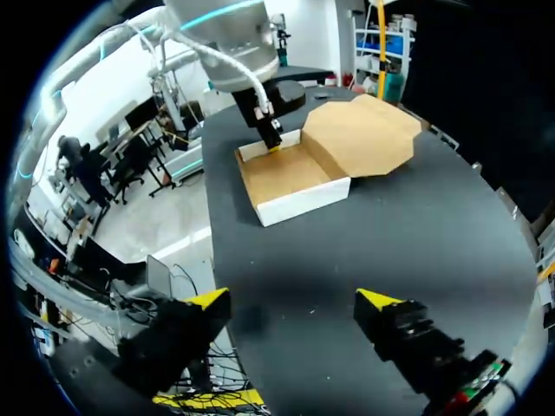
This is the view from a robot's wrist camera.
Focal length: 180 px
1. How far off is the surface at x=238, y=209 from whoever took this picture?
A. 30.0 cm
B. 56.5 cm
A
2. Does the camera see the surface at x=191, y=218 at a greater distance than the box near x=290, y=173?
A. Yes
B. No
A
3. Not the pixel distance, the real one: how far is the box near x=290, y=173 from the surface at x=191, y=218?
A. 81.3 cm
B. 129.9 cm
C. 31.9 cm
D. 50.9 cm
B
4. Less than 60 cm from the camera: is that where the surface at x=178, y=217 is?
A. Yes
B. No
B
